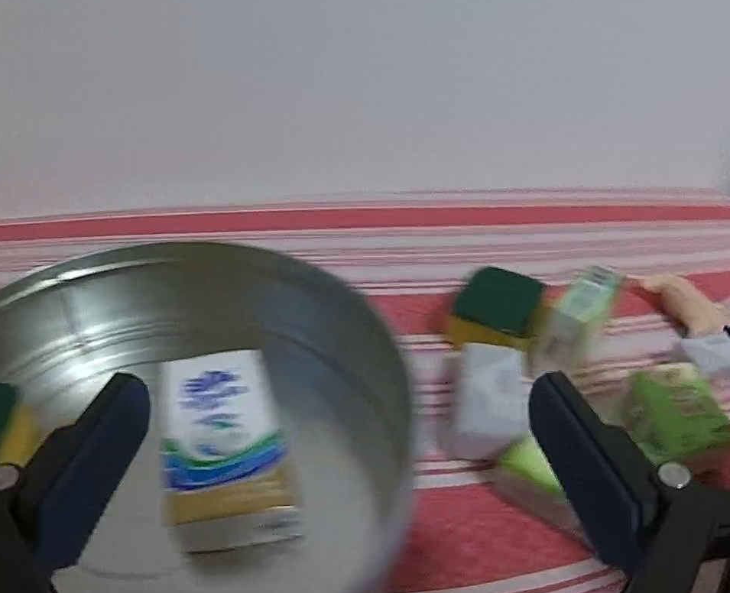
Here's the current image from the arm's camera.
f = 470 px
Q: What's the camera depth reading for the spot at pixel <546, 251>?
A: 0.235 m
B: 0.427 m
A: B
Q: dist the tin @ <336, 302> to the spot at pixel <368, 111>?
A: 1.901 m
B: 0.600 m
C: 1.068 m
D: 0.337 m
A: D
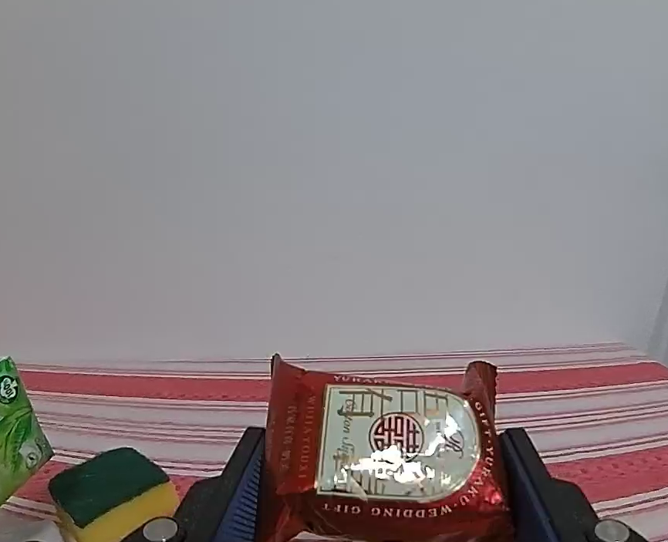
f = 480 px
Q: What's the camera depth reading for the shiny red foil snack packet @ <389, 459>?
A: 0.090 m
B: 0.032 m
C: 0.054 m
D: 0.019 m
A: A
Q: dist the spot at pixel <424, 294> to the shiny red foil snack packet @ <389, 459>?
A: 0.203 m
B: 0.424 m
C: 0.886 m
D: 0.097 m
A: B
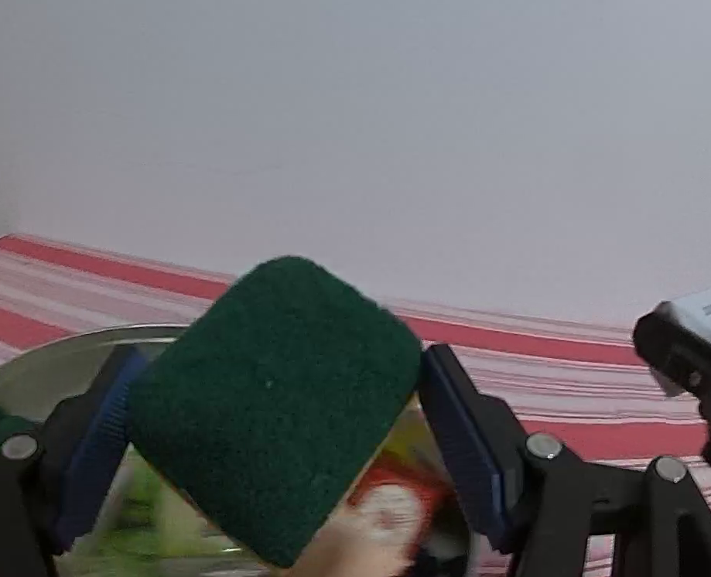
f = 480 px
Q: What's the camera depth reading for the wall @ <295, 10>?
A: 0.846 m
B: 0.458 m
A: B
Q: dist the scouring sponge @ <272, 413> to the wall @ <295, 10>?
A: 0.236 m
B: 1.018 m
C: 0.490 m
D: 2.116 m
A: C
